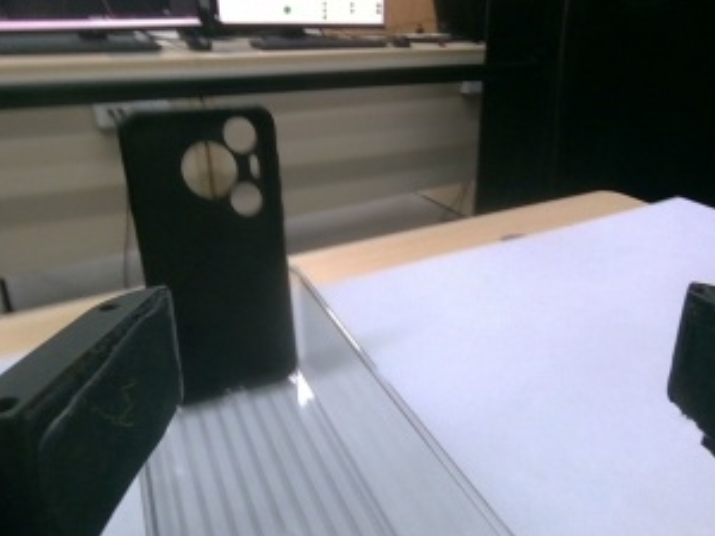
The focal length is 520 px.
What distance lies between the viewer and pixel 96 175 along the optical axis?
1.351 metres

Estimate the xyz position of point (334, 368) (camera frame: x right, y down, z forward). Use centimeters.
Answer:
(-1.2, 5.3, 27.3)

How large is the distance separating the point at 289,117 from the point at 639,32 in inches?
38.16

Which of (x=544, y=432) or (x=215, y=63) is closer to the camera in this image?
(x=544, y=432)

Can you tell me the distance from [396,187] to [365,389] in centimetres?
171.9

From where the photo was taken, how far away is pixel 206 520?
242 millimetres

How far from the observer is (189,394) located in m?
0.311

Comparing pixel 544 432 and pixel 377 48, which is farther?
pixel 377 48

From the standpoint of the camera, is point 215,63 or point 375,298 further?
point 215,63

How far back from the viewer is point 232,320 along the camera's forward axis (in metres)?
0.307

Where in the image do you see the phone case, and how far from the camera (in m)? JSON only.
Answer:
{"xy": [206, 265], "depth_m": 0.291}

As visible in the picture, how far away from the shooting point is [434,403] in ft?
1.019

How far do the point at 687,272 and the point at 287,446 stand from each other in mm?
402

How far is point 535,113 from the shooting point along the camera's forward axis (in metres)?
1.495

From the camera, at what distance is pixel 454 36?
210.6 centimetres

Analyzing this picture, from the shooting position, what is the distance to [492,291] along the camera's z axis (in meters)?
0.434

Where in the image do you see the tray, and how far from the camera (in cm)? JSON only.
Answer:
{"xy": [272, 475], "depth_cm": 26.5}

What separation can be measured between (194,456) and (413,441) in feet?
0.450

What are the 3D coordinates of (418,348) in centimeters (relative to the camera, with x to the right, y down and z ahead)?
(4.3, 5.7, 35.9)
